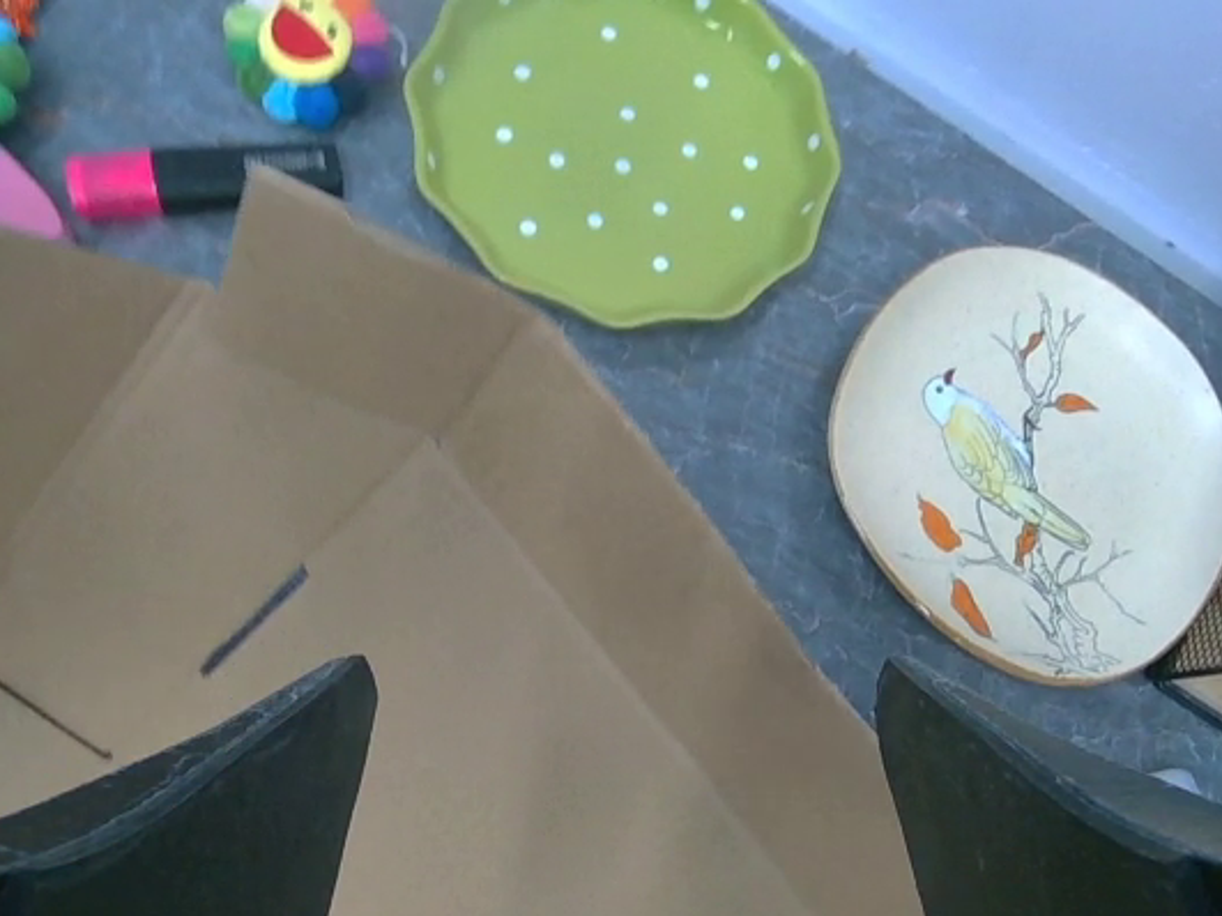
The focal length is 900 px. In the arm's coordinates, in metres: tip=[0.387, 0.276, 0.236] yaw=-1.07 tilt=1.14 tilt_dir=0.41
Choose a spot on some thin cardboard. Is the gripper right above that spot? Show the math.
Thin cardboard: at (159, 472)
Going straight down, the gripper lands at: (521, 751)
Error right in the picture ≈ -0.108 m
Error up in the picture ≈ 0.066 m
Picture right, in the arm's axes = (cos(yaw), sin(yaw)) = (cos(-1.07), sin(-1.07)) = (0.480, -0.877)
Picture up, in the arm's axes = (-sin(yaw), cos(yaw)) = (0.877, 0.480)
Move = error right · picture right + error up · picture up = -0.108 · (0.480, -0.877) + 0.066 · (0.877, 0.480) = (0.006, 0.126) m
Goal = tip + move = (0.387, 0.276) + (0.006, 0.126) = (0.393, 0.402) m
Length of the move = √(0.006² + 0.126²) = 0.126 m
Lined up (within 0.02 m)? 0.126 ≥ 0.02, so no
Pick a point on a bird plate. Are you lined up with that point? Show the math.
Bird plate: at (1034, 454)
Going straight down, the gripper lands at: (521, 751)
Error right in the picture ≈ 0.231 m
Error up in the picture ≈ 0.135 m
Picture right, in the arm's axes = (cos(yaw), sin(yaw)) = (cos(-1.07), sin(-1.07)) = (0.480, -0.877)
Picture up, in the arm's axes = (-sin(yaw), cos(yaw)) = (0.877, 0.480)
Move = error right · picture right + error up · picture up = 0.231 · (0.480, -0.877) + 0.135 · (0.877, 0.480) = (0.229, -0.138) m
Goal = tip + move = (0.387, 0.276) + (0.229, -0.138) = (0.616, 0.138) m
Length of the move = √(0.229² + (-0.138)²) = 0.267 m
Lined up (within 0.02 m)? 0.267 ≥ 0.02, so no
